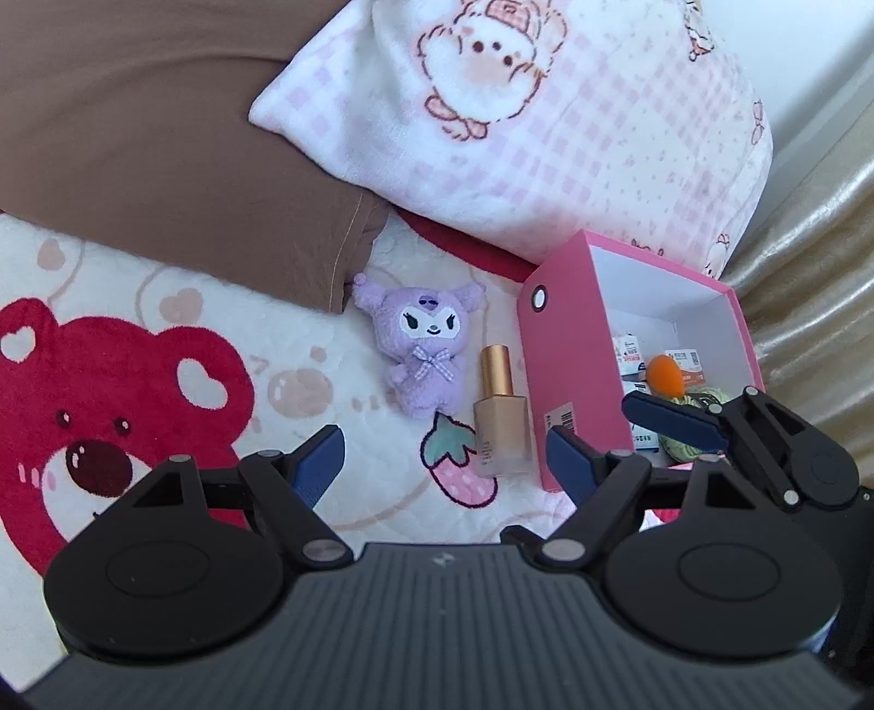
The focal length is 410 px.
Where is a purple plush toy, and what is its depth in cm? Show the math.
Position in the image: (420, 326)
Opposite edges: (408, 415), (418, 288)
Span in pixels = sqrt((418 - 408)^2 + (415 - 288)^2) = 127 px
Actual span ≈ 9.7 cm
Depth = focal length * actual span / span in pixels = 410 * 9.7 / 127 = 31.3 cm
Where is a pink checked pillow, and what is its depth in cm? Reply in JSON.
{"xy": [520, 124], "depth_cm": 26.8}
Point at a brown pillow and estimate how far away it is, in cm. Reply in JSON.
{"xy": [129, 144], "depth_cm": 19.9}
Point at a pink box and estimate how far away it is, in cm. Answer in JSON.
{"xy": [596, 289], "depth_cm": 29.5}
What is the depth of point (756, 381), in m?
0.38
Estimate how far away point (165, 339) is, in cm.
24.3
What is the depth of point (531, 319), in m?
0.37
